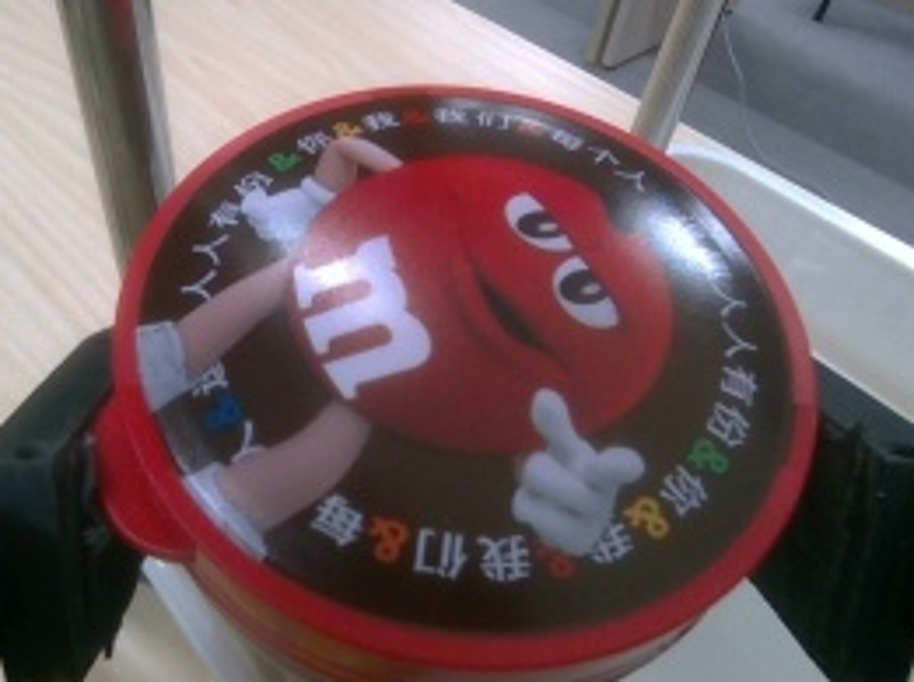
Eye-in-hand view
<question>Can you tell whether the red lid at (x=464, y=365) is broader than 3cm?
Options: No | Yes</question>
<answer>Yes</answer>
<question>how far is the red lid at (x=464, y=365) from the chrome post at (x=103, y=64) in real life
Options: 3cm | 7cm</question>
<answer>7cm</answer>
